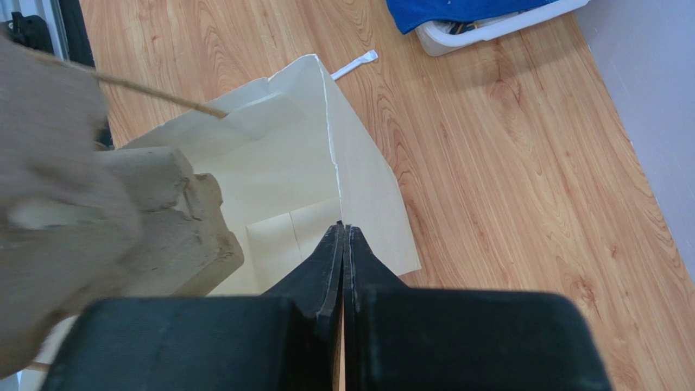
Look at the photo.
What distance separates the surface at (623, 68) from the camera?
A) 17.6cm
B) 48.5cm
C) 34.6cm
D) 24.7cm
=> B)
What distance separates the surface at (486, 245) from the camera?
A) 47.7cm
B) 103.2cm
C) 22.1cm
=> A)
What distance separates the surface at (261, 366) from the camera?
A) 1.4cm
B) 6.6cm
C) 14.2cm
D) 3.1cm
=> D)
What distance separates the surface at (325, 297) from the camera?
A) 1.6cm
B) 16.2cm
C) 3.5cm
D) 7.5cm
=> D)
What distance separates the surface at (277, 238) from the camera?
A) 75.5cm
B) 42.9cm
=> B)
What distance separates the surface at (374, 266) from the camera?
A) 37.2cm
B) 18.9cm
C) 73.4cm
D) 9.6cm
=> D)
